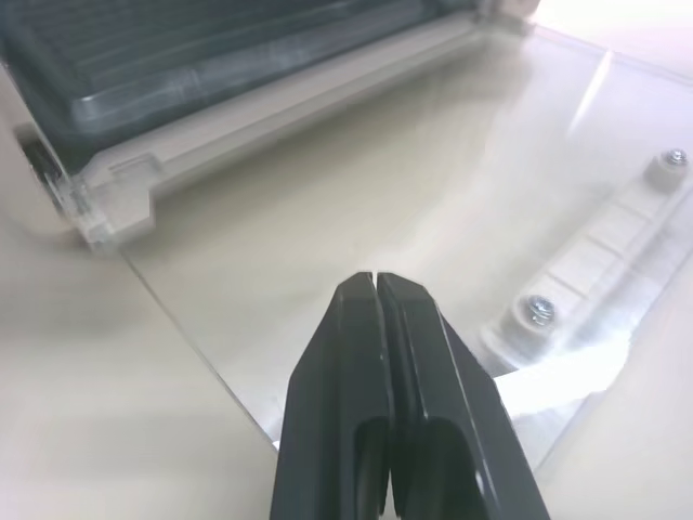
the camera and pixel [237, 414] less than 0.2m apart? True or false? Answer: True
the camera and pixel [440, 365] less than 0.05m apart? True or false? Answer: False
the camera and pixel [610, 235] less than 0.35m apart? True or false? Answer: True
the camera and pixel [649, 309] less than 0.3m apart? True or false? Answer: True
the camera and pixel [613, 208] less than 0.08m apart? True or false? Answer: False
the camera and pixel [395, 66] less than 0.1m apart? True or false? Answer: False
